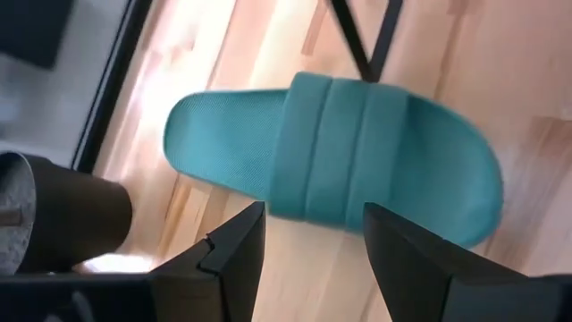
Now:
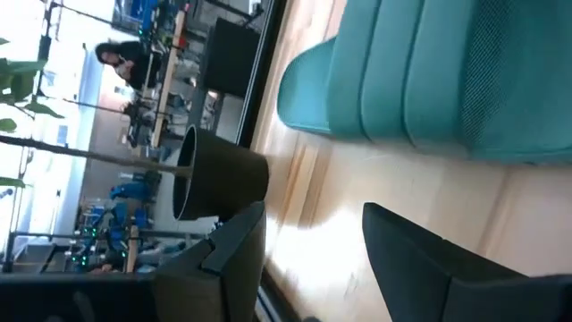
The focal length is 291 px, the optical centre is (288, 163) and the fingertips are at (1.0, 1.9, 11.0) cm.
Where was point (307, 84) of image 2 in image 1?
[202, 129]
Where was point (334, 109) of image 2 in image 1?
[279, 185]
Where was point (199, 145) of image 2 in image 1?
[38, 180]
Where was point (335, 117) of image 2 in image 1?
[277, 192]
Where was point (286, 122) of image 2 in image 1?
[176, 166]
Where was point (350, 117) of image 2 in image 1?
[293, 195]
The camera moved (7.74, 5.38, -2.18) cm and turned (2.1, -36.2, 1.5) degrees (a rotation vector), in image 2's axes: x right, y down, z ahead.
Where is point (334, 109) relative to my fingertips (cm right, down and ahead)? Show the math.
In image 1: (279, 185)
Lens distortion: small
With the camera's turn undone = (279, 185) rotated by (-2.1, 36.2, -1.5) degrees = (489, 199)
Shift in x = 489 - 334 = 155 px
Pixels from centre = 489 - 288 = 201 px
Depth = (focal length * move right - pixels from centre * move ahead) / shift = (291 * 7.74 - 201 * (-2.18)) / 155 = (2252.34 - (-438.18)) / 155 = 2690.52 / 155 = 17.4 cm
Right of the camera = (x - centre x) * depth / focal length = (334 - 288) * 17.4 / 291 = 2.8 cm
Down from the camera = (y - centre y) * depth / focal length = (109 - 163) * 17.4 / 291 = -3.2 cm
From the fingertips = (right, down, depth) - fingertips = (2.8, -3.2, 17.4) - (1.0, 1.9, 11.0) = (1.8, -5.1, 6.4) cm
Between the fingers? no
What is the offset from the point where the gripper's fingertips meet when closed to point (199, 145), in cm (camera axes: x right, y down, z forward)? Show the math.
In image 1: (38, 180)
Lens distortion: small
With the camera's turn undone = (38, 180) rotated by (-2.1, 36.2, -1.5) degrees = (265, 189)
Shift in x = 265 - 199 = 66 px
Pixels from centre = 265 - 288 = -23 px
Depth = (focal length * move right - pixels from centre * move ahead) / shift = (291 * 7.74 - (-23) * (-2.18)) / 66 = (2252.34 - 50.14) / 66 = 2202.2 / 66 = 33.4 cm
Right of the camera = (x - centre x) * depth / focal length = (199 - 288) * 33.4 / 291 = -10.2 cm
Down from the camera = (y - centre y) * depth / focal length = (145 - 163) * 33.4 / 291 = -2.1 cm
From the fingertips = (right, down, depth) - fingertips = (-10.2, -2.1, 33.4) - (1.0, 1.9, 11.0) = (-11.2, -4.0, 22.4) cm
Between the fingers? no
